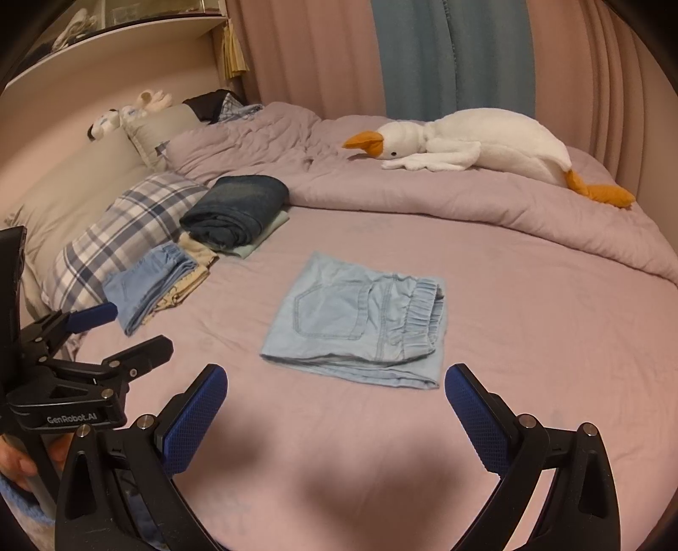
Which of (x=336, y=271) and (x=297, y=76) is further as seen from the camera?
(x=297, y=76)

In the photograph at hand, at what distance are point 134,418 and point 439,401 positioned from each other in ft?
1.436

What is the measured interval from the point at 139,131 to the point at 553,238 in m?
1.496

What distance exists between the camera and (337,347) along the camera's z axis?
0.999ft

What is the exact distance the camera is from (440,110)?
95.7cm

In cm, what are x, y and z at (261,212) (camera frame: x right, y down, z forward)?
(-17.2, -17.5, 54.9)

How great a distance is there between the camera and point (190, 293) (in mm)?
480

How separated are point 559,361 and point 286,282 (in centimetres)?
46.0

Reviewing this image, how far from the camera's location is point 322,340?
1.052 ft

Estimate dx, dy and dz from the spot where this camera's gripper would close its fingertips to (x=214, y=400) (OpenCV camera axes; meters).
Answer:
(-0.052, 0.008, -0.037)

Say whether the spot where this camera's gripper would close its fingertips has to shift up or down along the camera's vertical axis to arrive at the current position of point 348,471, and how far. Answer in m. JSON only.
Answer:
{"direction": "down", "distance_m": 0.148}

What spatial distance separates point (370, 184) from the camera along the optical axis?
0.575 meters

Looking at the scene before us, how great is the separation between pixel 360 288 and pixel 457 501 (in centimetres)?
30.3

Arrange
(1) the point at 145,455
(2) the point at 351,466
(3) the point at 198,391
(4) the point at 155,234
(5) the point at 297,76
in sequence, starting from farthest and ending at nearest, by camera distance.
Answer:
(5) the point at 297,76
(4) the point at 155,234
(2) the point at 351,466
(3) the point at 198,391
(1) the point at 145,455

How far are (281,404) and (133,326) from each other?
1.252ft

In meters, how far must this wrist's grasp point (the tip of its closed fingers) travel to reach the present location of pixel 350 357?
0.178

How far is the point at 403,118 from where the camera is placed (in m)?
1.053

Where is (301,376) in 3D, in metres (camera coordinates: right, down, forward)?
(-0.048, 0.108, 0.319)

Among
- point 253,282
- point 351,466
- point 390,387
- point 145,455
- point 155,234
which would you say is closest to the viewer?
point 145,455

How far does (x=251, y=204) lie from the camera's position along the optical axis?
54.0 cm

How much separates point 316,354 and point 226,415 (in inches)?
5.69

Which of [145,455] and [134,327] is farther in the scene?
[134,327]

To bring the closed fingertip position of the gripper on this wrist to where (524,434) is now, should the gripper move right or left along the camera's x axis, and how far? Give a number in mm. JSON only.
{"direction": "right", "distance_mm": 57}

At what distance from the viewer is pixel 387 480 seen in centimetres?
20.9

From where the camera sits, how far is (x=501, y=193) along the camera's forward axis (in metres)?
0.469

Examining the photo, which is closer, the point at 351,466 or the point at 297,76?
the point at 351,466

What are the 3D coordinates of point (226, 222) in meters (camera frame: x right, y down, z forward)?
(-0.240, -0.146, 0.514)
